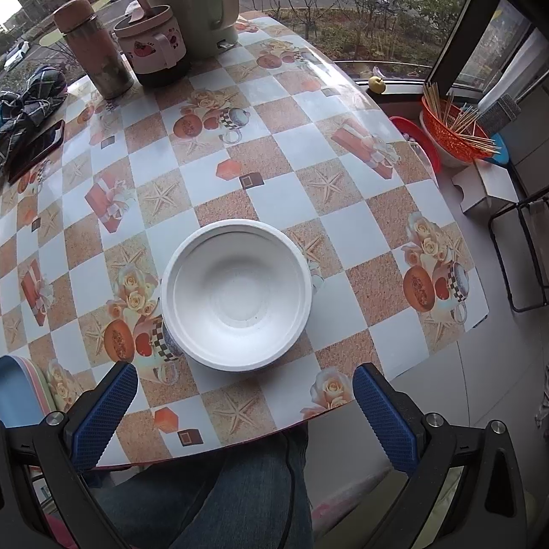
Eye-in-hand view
Question: Not the length, the width: how wide is the white paper bowl, in m?
Answer: 0.128 m

Question: Guess how far the phone is from the lens. Use m.
Answer: 0.329 m

Question: distance the phone at [45, 143] and the white paper bowl at [237, 283]
Use m.
Answer: 0.464 m

Question: How much distance separates the camera from the white paper bowl, in m?
Answer: 0.265 m

